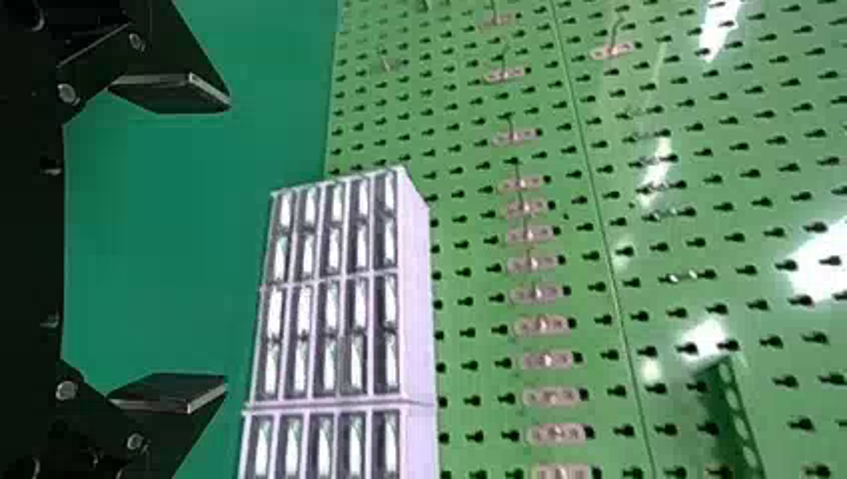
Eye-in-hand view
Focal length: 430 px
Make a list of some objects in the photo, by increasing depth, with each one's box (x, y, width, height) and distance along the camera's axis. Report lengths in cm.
1. white storage rack: [238, 168, 199, 311]; 53.9 cm
2. green perforated pegboard: [328, 0, 519, 479]; 65.7 cm
3. metal pegboard hook: [509, 279, 54, 26]; 66.4 cm
4. metal pegboard hook: [507, 247, 56, 26]; 68.5 cm
5. metal pegboard hook: [497, 158, 48, 36]; 73.8 cm
6. metal pegboard hook: [493, 112, 46, 34]; 78.7 cm
7. metal pegboard hook: [591, 12, 44, 48]; 79.7 cm
8. metal pegboard hook: [483, 42, 44, 42]; 84.3 cm

